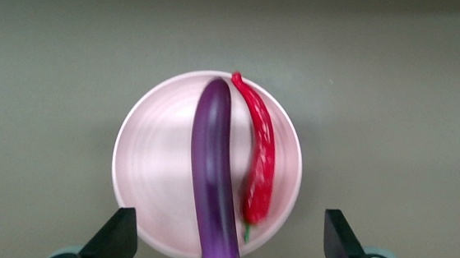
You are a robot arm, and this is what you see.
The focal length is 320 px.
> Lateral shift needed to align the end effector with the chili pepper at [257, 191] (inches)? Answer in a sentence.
It comes to 0.6 inches right.
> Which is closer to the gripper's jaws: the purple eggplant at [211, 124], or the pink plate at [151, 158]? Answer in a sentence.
Closer one's the purple eggplant.
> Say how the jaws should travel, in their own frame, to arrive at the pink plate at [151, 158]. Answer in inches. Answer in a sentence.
Go 4.0 inches left, 1.0 inches down and 7.3 inches forward.
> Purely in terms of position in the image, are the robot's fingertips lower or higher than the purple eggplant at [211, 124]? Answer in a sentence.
In the image, the robot's fingertips appear lower than the purple eggplant at [211, 124].
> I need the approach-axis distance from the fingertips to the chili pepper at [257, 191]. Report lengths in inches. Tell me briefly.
Around 6.4 inches forward.
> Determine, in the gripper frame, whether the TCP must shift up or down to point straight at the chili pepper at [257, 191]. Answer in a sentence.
It's down.
